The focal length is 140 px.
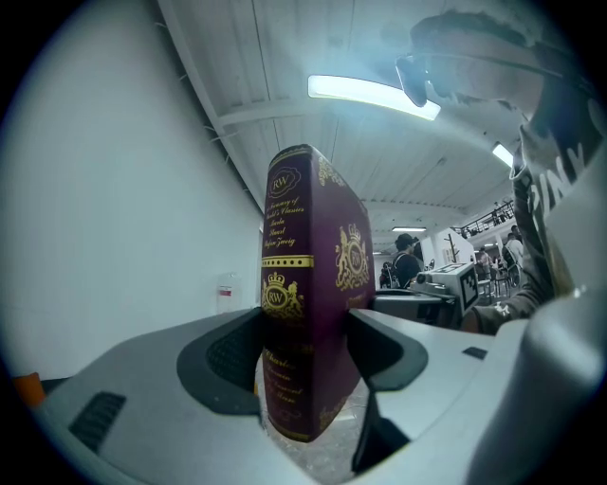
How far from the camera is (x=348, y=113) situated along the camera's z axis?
42.19 inches

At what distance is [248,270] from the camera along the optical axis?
2.447 m

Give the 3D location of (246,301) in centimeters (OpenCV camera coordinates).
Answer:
(-101.3, 103.3, 227.0)

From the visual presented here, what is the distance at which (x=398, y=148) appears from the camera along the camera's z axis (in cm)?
156.4

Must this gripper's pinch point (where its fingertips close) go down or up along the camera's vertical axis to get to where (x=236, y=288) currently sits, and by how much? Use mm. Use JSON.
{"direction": "down", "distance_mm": 464}

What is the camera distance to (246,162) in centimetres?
184.4

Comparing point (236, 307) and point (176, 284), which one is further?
point (236, 307)

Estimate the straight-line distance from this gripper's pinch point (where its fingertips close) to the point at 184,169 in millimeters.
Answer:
1536

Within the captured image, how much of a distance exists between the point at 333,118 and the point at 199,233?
1.874 m

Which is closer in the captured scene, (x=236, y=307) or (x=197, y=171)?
(x=197, y=171)

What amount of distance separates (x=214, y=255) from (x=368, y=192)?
283.0 centimetres

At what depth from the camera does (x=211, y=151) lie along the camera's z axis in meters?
1.276

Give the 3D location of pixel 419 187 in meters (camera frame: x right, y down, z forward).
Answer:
(2.318, -1.117, 2.328)

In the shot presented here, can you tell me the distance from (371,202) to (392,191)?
506mm

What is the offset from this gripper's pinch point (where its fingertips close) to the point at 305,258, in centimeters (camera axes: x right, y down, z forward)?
(-0.7, -4.3, -1.5)

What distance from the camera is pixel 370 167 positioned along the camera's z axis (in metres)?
1.984

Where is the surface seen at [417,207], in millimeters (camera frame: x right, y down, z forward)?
(2801, -853, 2963)

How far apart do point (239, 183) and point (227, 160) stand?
1.666 feet

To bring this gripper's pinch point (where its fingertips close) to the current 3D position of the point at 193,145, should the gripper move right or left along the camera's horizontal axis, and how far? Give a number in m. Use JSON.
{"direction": "left", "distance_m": 1.068}

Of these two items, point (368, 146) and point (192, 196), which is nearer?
point (192, 196)

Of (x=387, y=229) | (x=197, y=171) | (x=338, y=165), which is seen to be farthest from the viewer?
(x=387, y=229)

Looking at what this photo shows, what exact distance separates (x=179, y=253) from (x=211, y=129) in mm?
1302

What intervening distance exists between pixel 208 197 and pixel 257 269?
6.286 ft

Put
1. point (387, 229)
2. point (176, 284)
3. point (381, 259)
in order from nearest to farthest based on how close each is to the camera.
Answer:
point (176, 284) → point (387, 229) → point (381, 259)

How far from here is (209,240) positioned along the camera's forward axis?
1398 mm

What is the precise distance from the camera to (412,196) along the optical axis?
2666 mm

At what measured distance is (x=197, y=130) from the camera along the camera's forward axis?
99.9 centimetres
